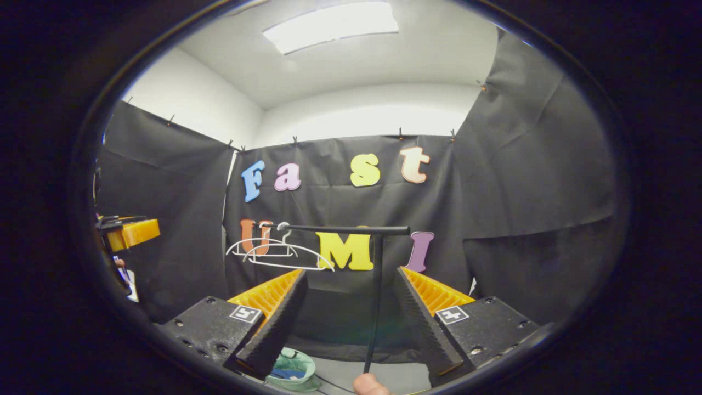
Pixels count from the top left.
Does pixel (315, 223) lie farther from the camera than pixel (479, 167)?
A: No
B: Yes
B
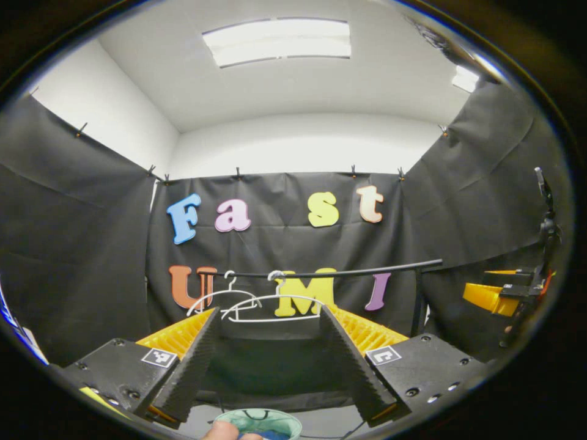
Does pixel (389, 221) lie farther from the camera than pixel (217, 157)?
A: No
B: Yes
A
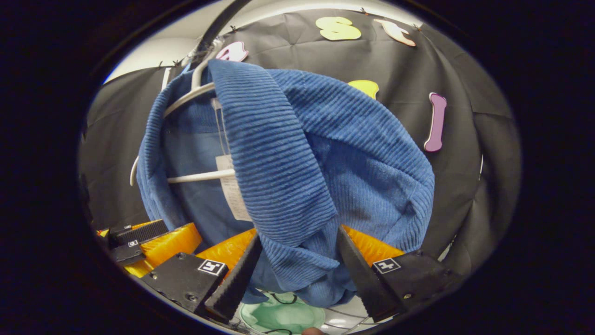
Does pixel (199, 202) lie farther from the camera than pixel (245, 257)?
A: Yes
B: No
A
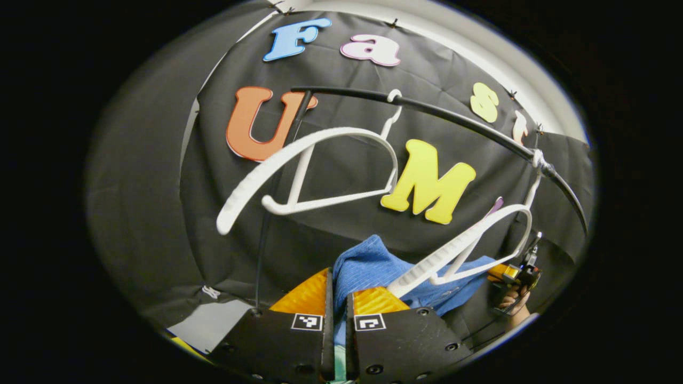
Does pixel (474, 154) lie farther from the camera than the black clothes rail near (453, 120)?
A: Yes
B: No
A
